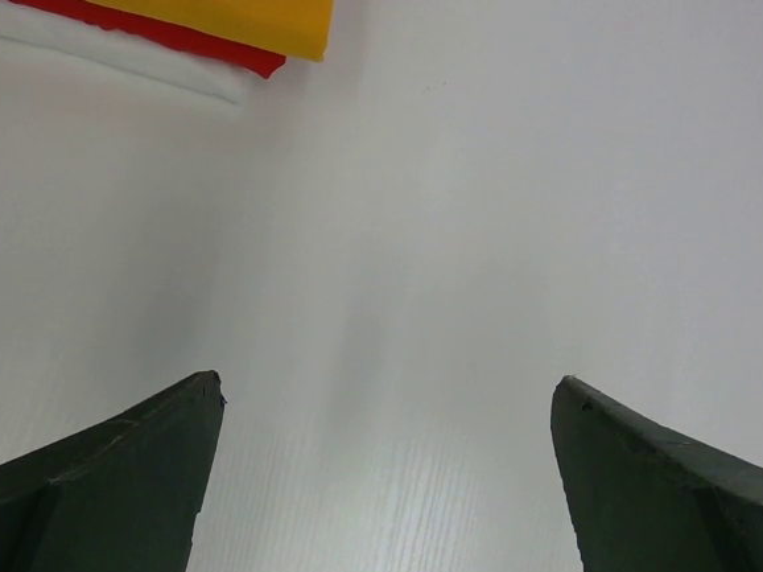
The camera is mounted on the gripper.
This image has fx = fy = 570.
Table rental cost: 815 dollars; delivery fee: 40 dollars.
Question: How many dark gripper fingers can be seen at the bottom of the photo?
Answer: Two

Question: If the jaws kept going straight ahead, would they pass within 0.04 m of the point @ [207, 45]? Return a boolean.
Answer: False

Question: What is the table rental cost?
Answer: The table rental cost is 815 dollars.

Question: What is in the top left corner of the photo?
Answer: A stack of what looks like folded cloth

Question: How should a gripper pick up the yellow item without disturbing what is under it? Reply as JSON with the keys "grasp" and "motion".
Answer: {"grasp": "pinch only the yellow layer near its edge", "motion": "lift slowly straight up"}

